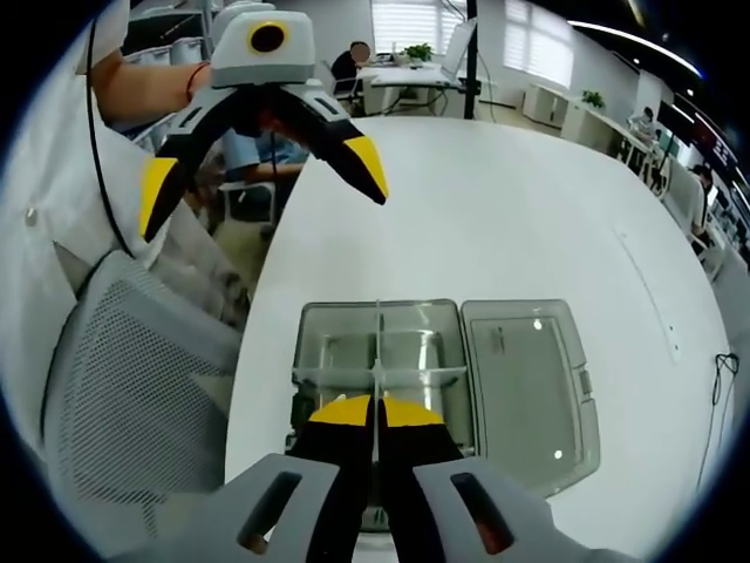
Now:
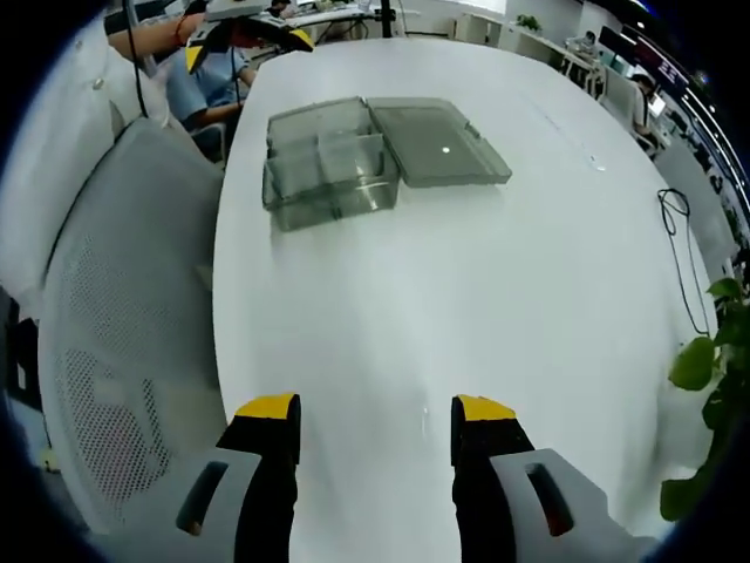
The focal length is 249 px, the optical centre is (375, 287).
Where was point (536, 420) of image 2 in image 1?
out of view
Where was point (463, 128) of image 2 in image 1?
[574, 368]
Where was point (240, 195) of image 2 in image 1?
[258, 406]
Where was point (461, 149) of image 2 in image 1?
[560, 417]
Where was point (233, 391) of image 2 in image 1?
out of view
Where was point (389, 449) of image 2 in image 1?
out of view
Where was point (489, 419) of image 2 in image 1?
on the gripper
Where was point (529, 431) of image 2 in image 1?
out of view
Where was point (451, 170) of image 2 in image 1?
[537, 467]
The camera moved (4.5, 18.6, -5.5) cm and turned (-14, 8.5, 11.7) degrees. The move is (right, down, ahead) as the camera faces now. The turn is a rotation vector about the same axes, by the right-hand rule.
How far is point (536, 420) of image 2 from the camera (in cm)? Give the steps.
In image 1: out of view, so can't triangulate
Depth by eye ≈ 15.3 cm
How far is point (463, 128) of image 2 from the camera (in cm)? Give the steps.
In image 1: (574, 368)
Lens distortion: too large to triangulate
Depth by eye ≈ 24.2 cm
